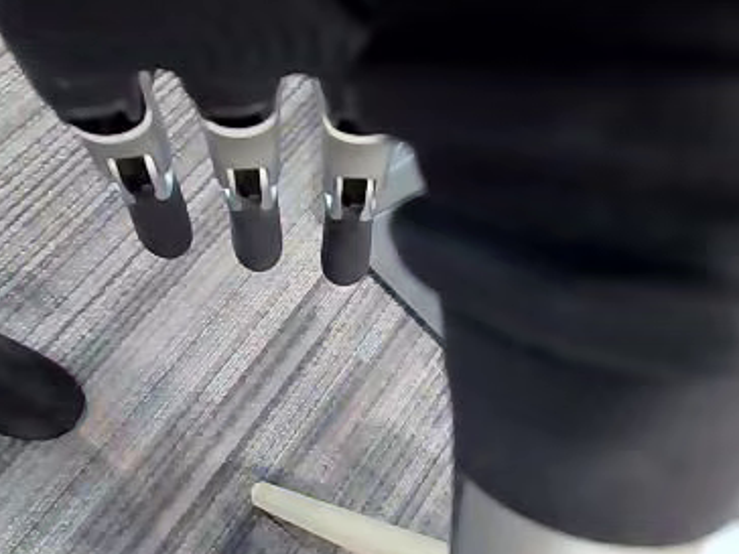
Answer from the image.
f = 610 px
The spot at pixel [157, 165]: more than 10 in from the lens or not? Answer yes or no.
No.

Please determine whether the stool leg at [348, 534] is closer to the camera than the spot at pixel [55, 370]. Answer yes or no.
Yes.

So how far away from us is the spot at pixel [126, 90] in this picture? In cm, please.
9.5 cm.

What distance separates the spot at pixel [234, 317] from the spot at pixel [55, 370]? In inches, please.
6.3 in.

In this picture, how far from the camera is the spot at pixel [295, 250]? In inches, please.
24.0 in.

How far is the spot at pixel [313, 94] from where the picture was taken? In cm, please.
66.1 cm.

